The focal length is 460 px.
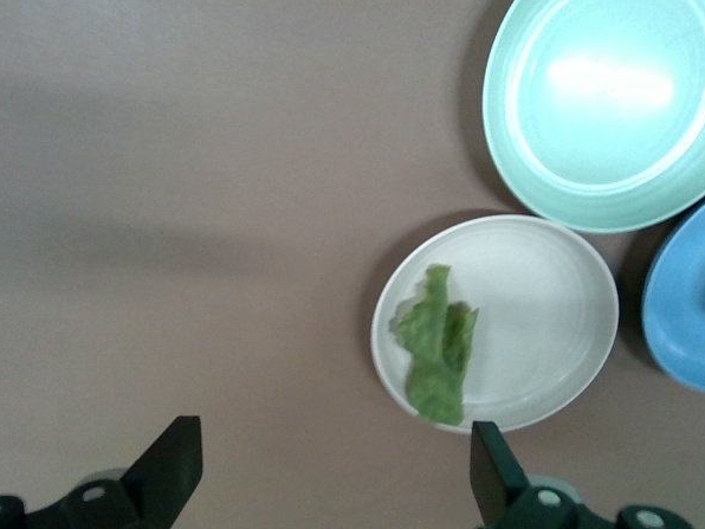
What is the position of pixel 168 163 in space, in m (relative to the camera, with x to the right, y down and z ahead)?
(-0.136, -0.074, 0.343)

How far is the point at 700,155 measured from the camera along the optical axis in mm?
327

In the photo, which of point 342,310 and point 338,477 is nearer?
point 342,310

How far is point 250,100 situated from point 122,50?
9.0 centimetres

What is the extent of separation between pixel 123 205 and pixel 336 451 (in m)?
0.29

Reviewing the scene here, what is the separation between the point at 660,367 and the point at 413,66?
0.34m

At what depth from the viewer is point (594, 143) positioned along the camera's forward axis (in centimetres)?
33.0

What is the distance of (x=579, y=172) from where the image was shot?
337 mm

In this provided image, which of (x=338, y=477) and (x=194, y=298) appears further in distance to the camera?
(x=338, y=477)

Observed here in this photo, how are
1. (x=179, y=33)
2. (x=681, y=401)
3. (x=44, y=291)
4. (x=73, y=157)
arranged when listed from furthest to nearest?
(x=681, y=401) > (x=44, y=291) > (x=73, y=157) > (x=179, y=33)

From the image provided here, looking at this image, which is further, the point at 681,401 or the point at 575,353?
the point at 681,401

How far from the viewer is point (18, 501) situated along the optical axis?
0.11 meters

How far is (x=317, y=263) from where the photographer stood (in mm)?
371

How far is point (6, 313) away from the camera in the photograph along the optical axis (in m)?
0.39

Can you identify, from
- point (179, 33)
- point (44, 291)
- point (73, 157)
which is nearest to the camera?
point (179, 33)

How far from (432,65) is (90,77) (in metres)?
0.24

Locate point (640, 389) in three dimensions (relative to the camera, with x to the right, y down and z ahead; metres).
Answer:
(0.268, 0.117, 0.415)

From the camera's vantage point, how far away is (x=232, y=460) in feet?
1.45

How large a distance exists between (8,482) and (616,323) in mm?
576

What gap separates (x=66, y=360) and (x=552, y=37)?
0.46 metres

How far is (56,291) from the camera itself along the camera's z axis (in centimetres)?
37.9

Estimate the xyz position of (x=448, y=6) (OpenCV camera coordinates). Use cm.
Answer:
(6.5, -17.4, 30.7)

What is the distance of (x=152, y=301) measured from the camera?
1.253ft
